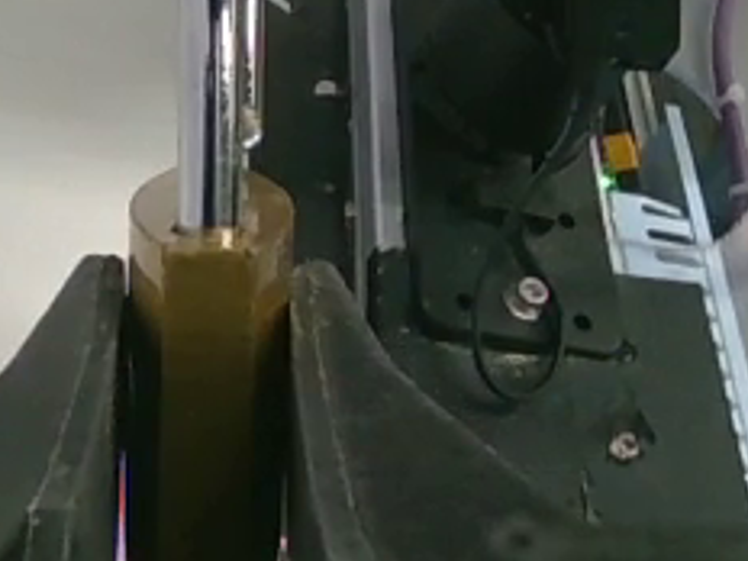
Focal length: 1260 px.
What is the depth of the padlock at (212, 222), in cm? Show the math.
Real size ≈ 1.6 cm
Edge pixels: (131, 219), (292, 225)
Size in pixels = √((292 − 131)² + (225 − 219)²) = 161 px
Distance from the camera = focal length × real size ÷ size in pixels = 1260 × 1.6 ÷ 161 = 12.5 cm
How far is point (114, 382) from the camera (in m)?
0.11
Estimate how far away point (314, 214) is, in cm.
43.7
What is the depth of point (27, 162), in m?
0.40
